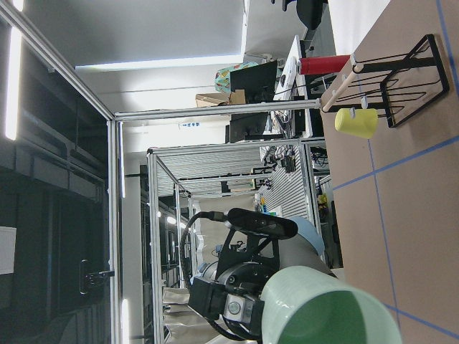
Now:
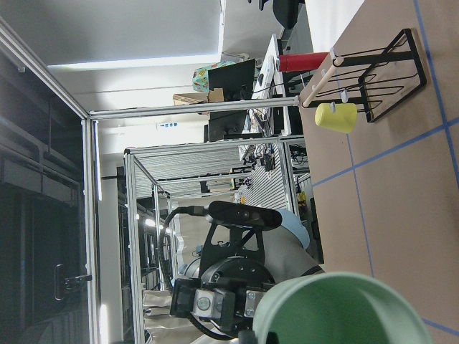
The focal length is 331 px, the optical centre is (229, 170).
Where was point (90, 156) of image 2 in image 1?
[115, 156]
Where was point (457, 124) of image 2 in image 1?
out of view
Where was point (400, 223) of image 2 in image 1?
[420, 231]
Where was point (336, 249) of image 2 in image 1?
[355, 253]
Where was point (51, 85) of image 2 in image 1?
[79, 89]
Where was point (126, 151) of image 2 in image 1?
[149, 151]
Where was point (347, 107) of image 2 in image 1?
[367, 113]
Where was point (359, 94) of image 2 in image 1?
[381, 100]
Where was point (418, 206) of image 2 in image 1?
[439, 214]
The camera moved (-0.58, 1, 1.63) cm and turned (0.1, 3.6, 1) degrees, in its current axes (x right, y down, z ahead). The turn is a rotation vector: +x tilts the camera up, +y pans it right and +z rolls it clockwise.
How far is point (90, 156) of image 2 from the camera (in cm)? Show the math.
Match in image 1: (115, 156)
Lens distortion: small
With the camera's turn undone = (115, 156) rotated by (-0.1, -3.6, -1) degrees = (91, 158)
Parallax in y = 158 − 156 = 2 px, too small to triangulate
Depth by eye ≈ 133.8 cm
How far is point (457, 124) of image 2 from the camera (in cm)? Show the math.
Match in image 1: out of view, so can't triangulate
Depth by eye ≈ 60.0 cm
